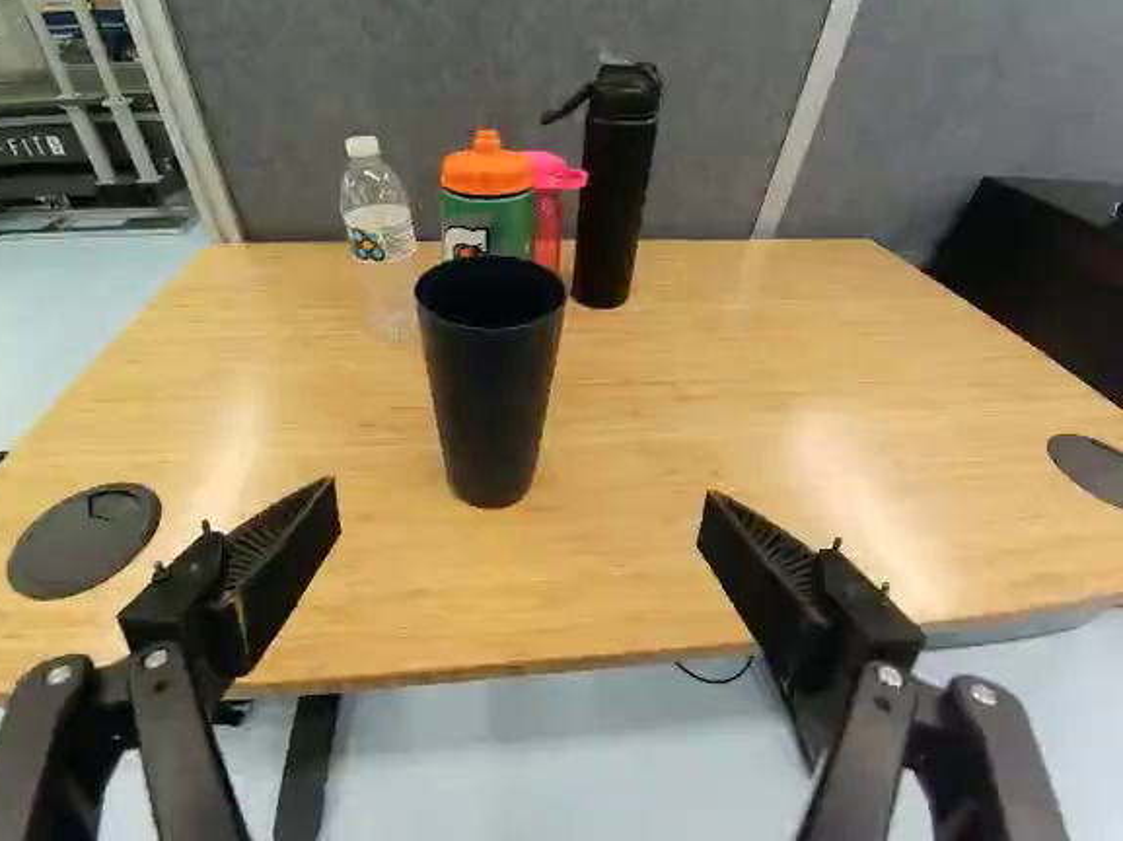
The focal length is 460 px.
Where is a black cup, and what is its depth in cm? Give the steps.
Location: (489, 310)
Endpoints: (485, 257), (519, 496)
Apparent span = sqrt((519 - 485)^2 + (496 - 257)^2) = 241 px
Real span: about 17.4 cm
Distance = focal length * real span / apparent span = 460 * 17.4 / 241 = 33.2 cm
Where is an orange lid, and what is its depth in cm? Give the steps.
Location: (481, 170)
Endpoints: (442, 162), (528, 162)
Apparent span = 528 - 442 = 86 px
Real span: about 6.3 cm
Distance = focal length * real span / apparent span = 460 * 6.3 / 86 = 33.7 cm
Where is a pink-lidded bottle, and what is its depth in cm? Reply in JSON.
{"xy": [553, 178], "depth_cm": 47.4}
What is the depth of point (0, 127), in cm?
210.8
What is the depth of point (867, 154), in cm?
71.7
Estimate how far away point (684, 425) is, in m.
0.429
